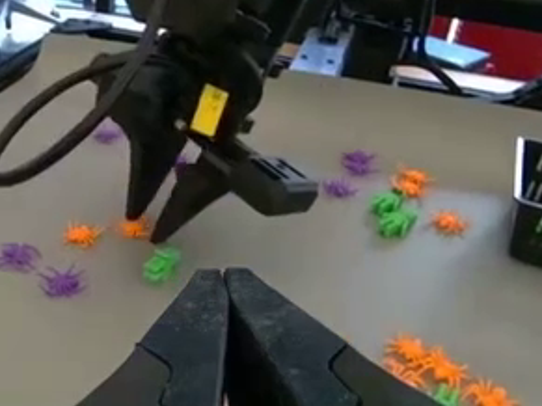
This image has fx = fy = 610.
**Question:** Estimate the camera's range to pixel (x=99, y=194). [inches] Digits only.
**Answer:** 18.0

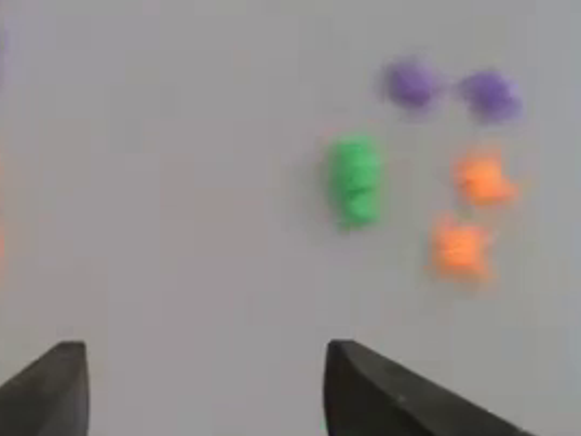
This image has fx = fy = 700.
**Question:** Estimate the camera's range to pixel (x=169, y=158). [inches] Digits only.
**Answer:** 10.6

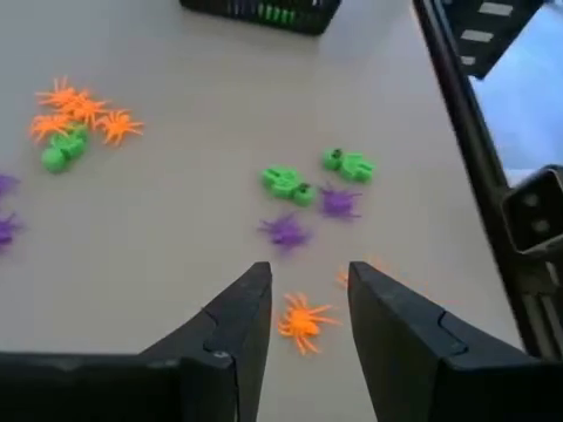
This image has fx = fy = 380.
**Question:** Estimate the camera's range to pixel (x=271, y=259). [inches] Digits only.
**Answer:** 9.1

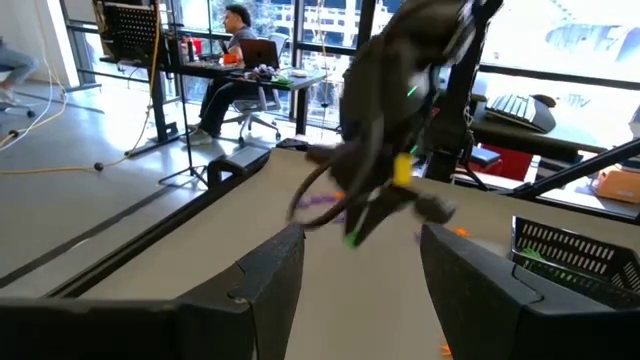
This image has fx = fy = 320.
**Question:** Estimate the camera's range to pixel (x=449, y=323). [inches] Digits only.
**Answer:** 3.3

